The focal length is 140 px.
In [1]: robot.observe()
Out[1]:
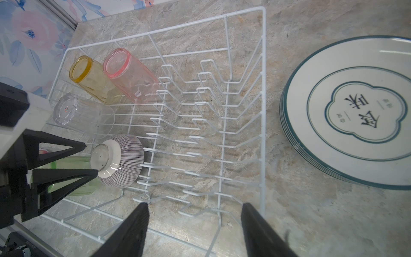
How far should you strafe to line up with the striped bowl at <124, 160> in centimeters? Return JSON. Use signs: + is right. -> {"right_cm": -13.1}
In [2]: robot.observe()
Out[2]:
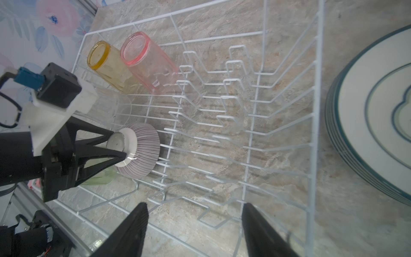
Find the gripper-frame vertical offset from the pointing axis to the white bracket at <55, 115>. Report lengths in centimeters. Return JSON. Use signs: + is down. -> {"down_cm": -2.7}
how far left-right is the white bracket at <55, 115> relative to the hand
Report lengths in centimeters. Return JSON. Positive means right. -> {"right_cm": -15.1}
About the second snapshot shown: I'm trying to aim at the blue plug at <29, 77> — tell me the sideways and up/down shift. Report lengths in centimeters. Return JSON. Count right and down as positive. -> {"right_cm": -15.3, "down_cm": -6.7}
